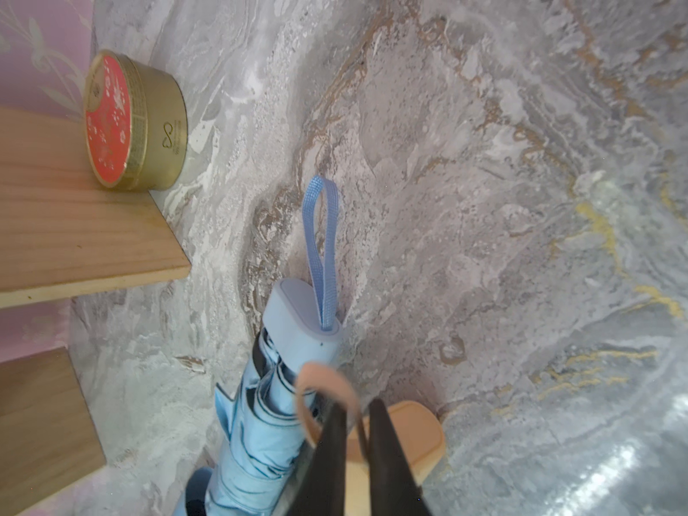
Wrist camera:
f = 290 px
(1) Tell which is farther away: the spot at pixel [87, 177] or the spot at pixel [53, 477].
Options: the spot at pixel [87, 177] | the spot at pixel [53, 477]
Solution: the spot at pixel [53, 477]
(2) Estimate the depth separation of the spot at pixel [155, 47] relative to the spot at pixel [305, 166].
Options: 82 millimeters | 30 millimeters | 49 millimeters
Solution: 82 millimeters
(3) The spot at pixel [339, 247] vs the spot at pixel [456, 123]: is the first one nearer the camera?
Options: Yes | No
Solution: No
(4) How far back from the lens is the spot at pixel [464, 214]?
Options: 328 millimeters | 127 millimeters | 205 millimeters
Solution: 127 millimeters
